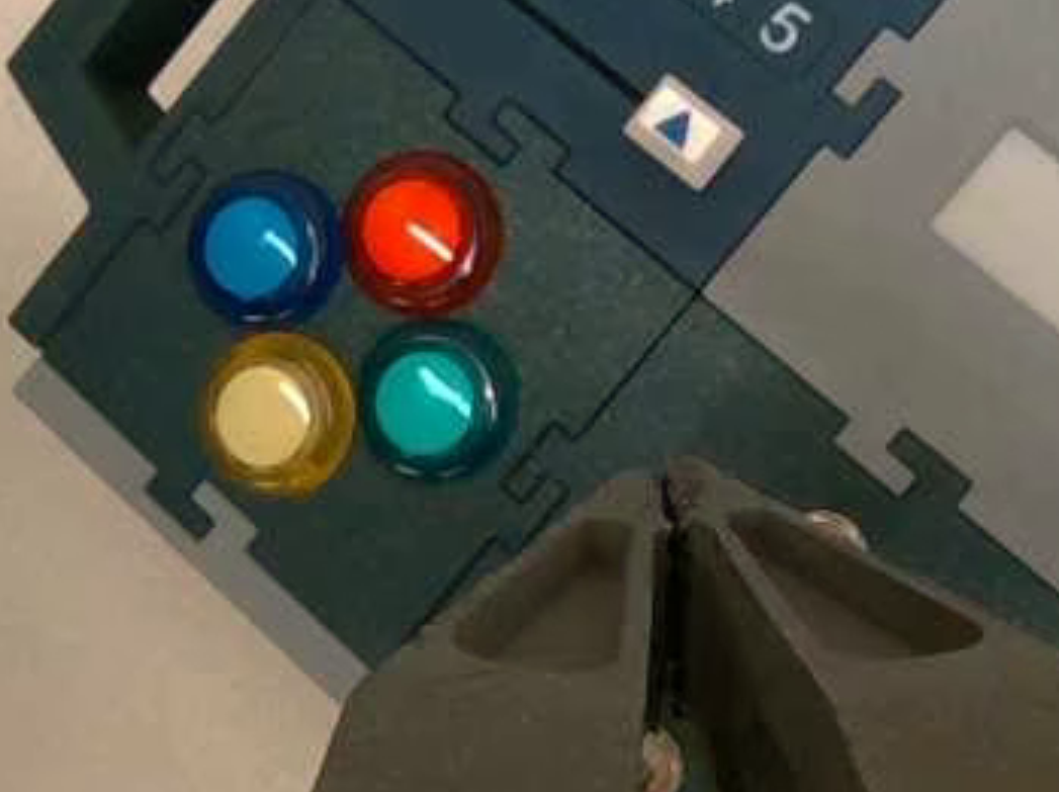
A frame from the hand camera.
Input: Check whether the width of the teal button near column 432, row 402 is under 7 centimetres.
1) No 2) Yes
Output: 2
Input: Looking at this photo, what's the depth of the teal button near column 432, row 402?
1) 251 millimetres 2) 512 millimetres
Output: 1
